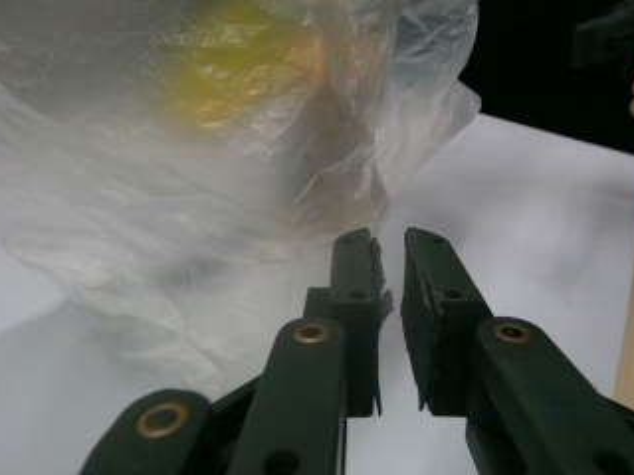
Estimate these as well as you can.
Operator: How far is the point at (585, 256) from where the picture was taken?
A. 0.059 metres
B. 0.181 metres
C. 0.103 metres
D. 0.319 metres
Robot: D. 0.319 metres
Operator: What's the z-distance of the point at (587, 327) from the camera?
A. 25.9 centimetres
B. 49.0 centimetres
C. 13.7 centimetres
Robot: A. 25.9 centimetres
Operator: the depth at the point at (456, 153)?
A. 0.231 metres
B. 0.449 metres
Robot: B. 0.449 metres
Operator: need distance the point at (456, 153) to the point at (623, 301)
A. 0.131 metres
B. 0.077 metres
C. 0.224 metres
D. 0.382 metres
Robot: C. 0.224 metres
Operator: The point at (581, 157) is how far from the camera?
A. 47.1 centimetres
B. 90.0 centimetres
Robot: A. 47.1 centimetres
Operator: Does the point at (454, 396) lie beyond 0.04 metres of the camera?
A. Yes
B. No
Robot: A. Yes
